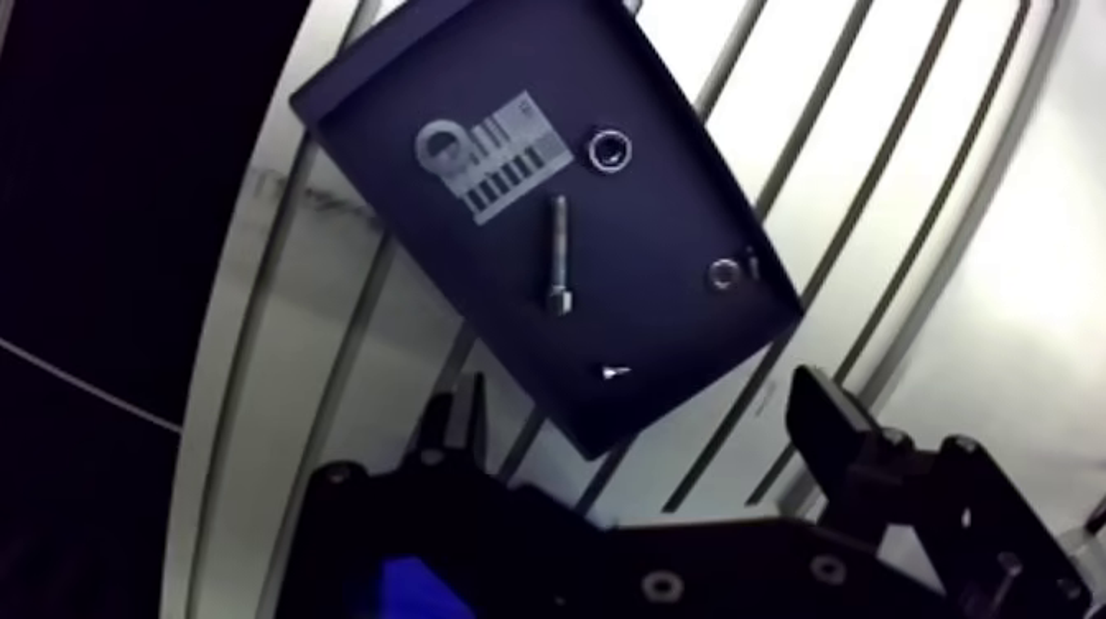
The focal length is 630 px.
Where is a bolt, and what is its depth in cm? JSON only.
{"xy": [560, 252], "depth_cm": 26.8}
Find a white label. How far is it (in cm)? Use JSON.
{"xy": [491, 153], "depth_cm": 25.9}
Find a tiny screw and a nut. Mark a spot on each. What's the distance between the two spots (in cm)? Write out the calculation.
Tiny screw: pixel (614, 371), depth ~ 29.6 cm
Nut: pixel (606, 150), depth ~ 25.7 cm
Difference across the image ~ 9.5 cm
Depth difference = 29.6 - 25.7 = 3.9 cm
Straight-line distance = sqrt(difference across the image**2 + depth difference**2) = sqrt(9.5**2 + 3.9**2) = 10.3 cm
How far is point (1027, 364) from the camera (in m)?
0.327
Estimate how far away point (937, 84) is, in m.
0.263
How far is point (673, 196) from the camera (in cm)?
27.3
